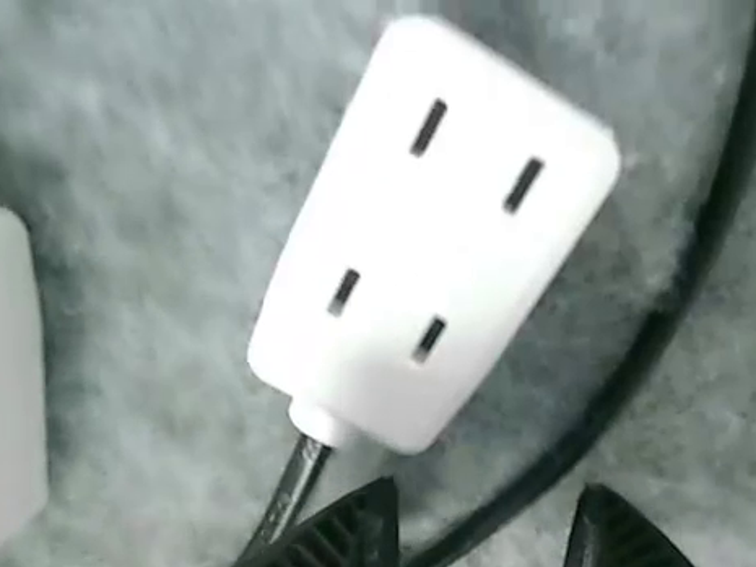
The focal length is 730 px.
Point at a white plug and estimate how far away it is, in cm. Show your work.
Position in the image: (465, 177)
Endpoints: (312, 187), (522, 321)
Size in the image = √((522 - 312)² + (321 - 187)²) = 249 px
Actual size ≈ 2.9 cm
Depth = focal length × actual size / size in the image = 730 × 2.9 / 249 = 8.5 cm
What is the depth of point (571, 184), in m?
0.082
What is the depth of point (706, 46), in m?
0.095
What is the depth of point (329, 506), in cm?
11.0
